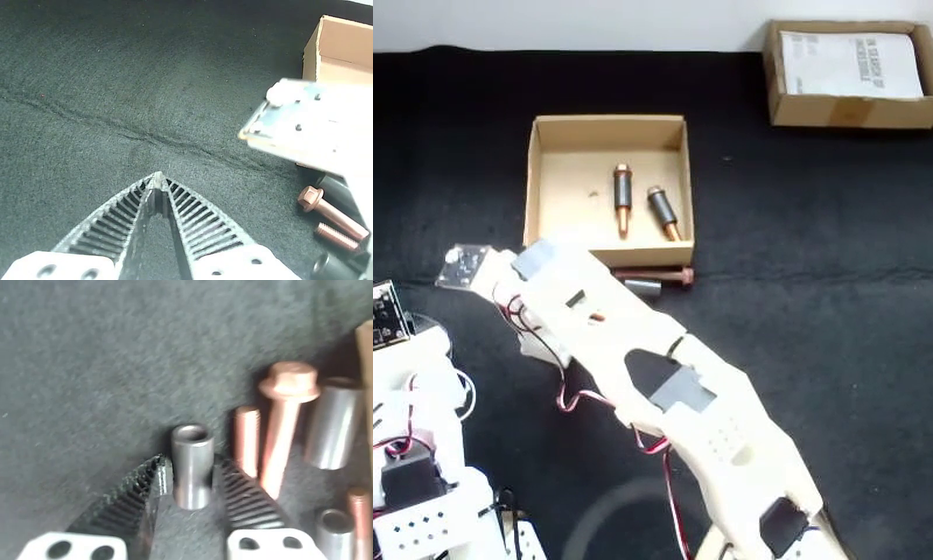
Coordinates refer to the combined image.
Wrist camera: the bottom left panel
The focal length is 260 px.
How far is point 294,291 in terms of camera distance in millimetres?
101

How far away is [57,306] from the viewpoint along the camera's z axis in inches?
4.04

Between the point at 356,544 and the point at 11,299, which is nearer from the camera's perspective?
the point at 11,299

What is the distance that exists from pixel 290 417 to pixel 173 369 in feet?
0.179

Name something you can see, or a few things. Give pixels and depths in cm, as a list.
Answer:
- dark sleeve (191, 446): 10.7 cm
- copper bolt (284, 426): 11.5 cm

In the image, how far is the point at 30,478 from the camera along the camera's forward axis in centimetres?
13.8

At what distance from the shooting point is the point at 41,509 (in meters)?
0.147

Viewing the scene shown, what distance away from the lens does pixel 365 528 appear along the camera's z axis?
140mm

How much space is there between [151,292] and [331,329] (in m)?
0.073

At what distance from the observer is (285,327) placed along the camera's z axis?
4.19 inches

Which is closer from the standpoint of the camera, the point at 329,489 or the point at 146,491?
the point at 146,491

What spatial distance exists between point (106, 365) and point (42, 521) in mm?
102

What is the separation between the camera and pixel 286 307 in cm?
10.3

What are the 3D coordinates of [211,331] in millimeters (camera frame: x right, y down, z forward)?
(11, -34, 107)

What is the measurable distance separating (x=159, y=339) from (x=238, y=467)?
0.063 metres

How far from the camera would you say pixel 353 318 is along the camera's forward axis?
4.16 inches

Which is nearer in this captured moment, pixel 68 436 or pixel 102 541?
pixel 102 541

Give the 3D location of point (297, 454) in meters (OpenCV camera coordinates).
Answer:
(0.057, 0.019, 0.134)
